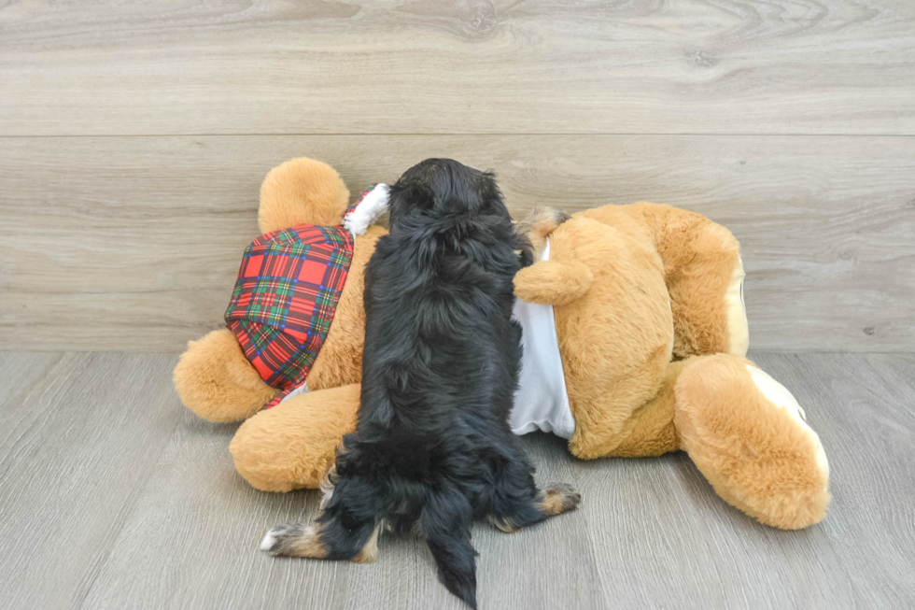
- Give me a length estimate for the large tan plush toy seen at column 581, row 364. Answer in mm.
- 453 millimeters
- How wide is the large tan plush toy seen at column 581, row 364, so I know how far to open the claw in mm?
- 212 millimeters
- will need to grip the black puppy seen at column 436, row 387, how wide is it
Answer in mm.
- 101 millimeters
